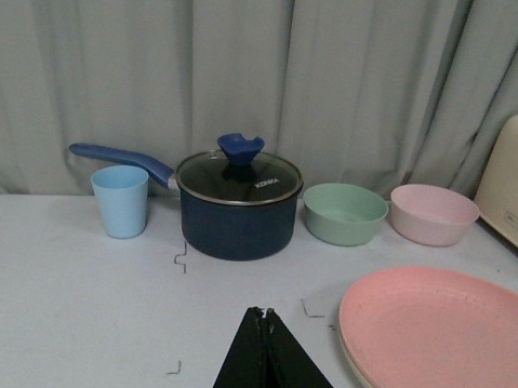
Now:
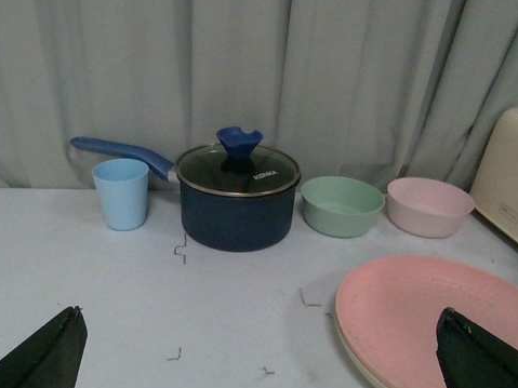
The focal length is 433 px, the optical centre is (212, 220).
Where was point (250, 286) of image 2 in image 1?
[251, 297]
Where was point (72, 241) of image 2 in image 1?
[71, 249]
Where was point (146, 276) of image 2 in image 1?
[146, 285]
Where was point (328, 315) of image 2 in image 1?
[331, 326]
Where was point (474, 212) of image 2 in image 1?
[479, 220]
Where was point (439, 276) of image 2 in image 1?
[444, 286]
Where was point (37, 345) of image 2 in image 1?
on the gripper
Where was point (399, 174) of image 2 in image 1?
[402, 181]
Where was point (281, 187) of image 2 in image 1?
[283, 195]
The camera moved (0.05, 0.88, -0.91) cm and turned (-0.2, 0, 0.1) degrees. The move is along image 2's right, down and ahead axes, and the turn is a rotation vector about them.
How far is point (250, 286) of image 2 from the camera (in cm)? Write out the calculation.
In image 1: (251, 297)
Lens distortion: small
Without the rotation = (251, 297) rotated by (0.2, 0, -0.1) degrees = (251, 295)
Parallax in y = 295 - 286 = 9 px, too small to triangulate
Estimated depth ≈ 51.1 cm
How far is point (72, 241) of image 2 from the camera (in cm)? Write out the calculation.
In image 1: (71, 249)
Lens distortion: small
Without the rotation = (71, 249) rotated by (0.2, 0, -0.1) degrees = (71, 248)
Parallax in y = 248 - 241 = 7 px, too small to triangulate
Estimated depth ≈ 58.8 cm
